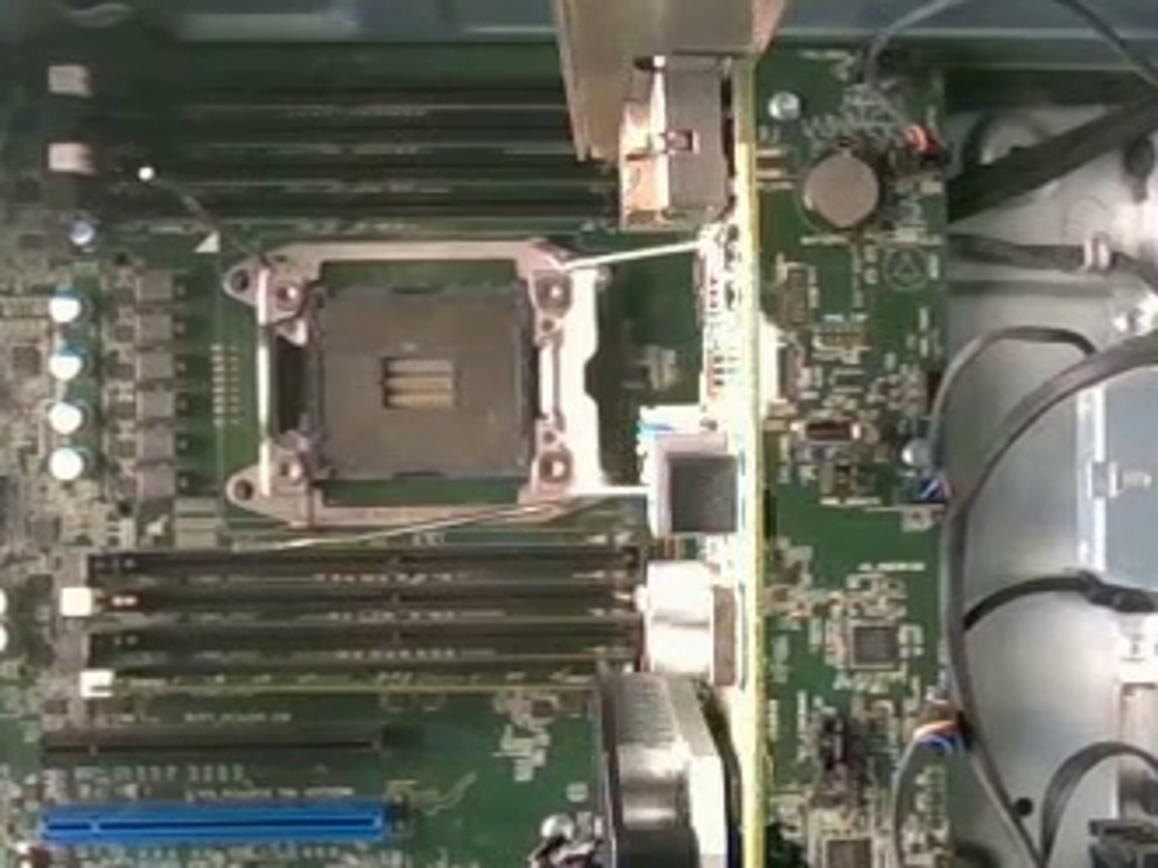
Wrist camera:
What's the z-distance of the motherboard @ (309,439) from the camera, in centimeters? approx. 36.7cm
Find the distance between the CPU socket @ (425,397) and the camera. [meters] approx. 0.369m
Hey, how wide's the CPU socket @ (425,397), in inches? approx. 3.4in
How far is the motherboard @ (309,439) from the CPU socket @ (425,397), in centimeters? approx. 3.3cm
